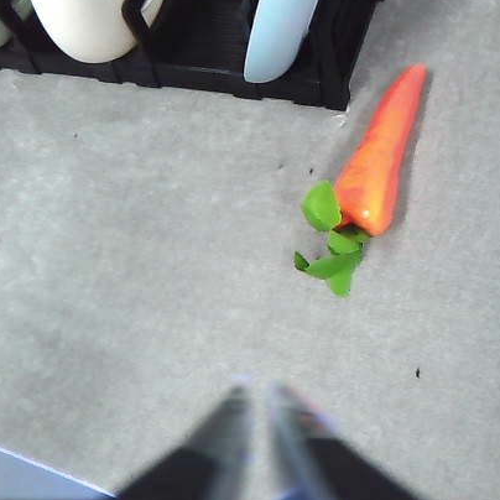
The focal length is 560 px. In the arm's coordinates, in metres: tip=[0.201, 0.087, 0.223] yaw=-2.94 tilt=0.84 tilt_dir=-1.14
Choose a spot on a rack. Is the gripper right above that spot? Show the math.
Rack: at (192, 48)
Where the gripper would land: (346, 488)
Offset right in the image ≈ -0.105 m
Offset up in the image ≈ 0.344 m
Image right, in the arm's axes = (cos(yaw), sin(yaw)) = (cos(-2.94), sin(-2.94)) = (-0.980, -0.200)
Image up, in the arm's axes = (-sin(yaw), cos(yaw)) = (0.200, -0.980)
Move = offset right × image right + offset up × image up = -0.105 × (-0.980, -0.200) + 0.344 × (0.200, -0.980) = (0.172, -0.316) m
New position = tip + move = (0.201, 0.087) + (0.172, -0.316) = (0.373, -0.229) m
Length of the move = √(0.172² + (-0.316)²) = 0.360 m
Lined up (within 0.02 m)? 0.360 ≥ 0.02, so no
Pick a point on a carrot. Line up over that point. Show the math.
Carrot: at (365, 187)
Where the gripper would land: (346, 488)
Offset right in the image ≈ 0.026 m
Offset up in the image ≈ 0.174 m
Image right, in the arm's axes = (cos(yaw), sin(yaw)) = (cos(-2.94), sin(-2.94)) = (-0.980, -0.200)
Image up, in the arm's axes = (-sin(yaw), cos(yaw)) = (0.200, -0.980)
Move = offset right × image right + offset up × image up = 0.026 × (-0.980, -0.200) + 0.174 × (0.200, -0.980) = (0.009, -0.176) m
New position = tip + move = (0.201, 0.087) + (0.009, -0.176) = (0.210, -0.089) m
Length of the move = √(0.009² + (-0.176)²) = 0.176 m
Lined up already (within 0.02 m)? 0.176 ≥ 0.02, so no
